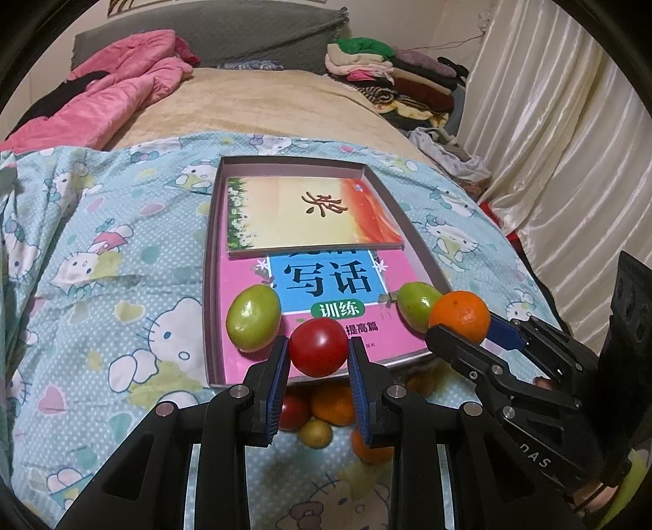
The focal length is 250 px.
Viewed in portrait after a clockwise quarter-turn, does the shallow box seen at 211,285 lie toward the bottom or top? top
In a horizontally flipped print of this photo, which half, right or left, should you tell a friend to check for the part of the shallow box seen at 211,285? right
